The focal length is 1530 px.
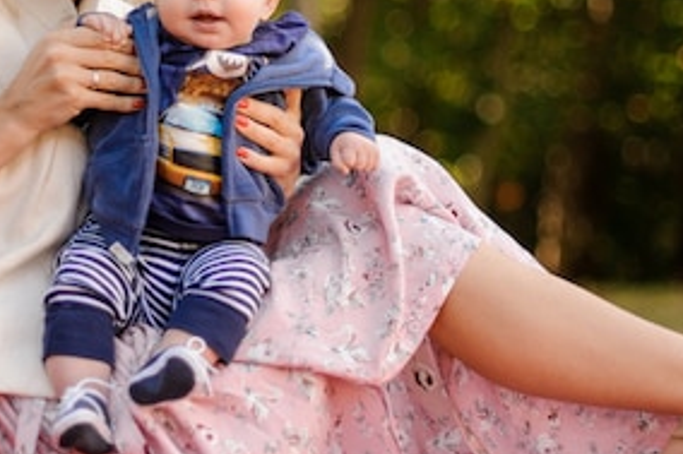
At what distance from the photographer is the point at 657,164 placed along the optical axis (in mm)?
15475

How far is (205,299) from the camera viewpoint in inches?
103

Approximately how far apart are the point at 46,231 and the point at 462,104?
1315 centimetres

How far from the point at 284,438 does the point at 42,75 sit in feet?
2.54

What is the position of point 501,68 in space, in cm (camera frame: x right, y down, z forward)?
(147, -146, 1407)

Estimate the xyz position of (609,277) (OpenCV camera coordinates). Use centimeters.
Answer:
(270, 51, 1552)

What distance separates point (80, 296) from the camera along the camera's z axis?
2.61 meters

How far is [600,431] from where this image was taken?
9.83ft

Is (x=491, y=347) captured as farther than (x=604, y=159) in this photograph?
No

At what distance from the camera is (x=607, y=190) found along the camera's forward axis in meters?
15.6

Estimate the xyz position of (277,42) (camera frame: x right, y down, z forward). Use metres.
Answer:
(-0.12, -0.35, 2.88)

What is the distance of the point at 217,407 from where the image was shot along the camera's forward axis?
2.64 meters

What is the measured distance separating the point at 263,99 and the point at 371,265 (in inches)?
14.6

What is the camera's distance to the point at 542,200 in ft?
51.9

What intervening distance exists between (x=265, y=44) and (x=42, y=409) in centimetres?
78

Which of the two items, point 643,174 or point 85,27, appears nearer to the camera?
point 85,27

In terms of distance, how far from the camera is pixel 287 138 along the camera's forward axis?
285 cm

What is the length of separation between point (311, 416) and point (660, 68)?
12756 mm

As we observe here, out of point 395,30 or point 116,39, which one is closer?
point 116,39

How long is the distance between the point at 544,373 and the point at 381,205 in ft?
1.42

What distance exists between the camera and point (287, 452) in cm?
272
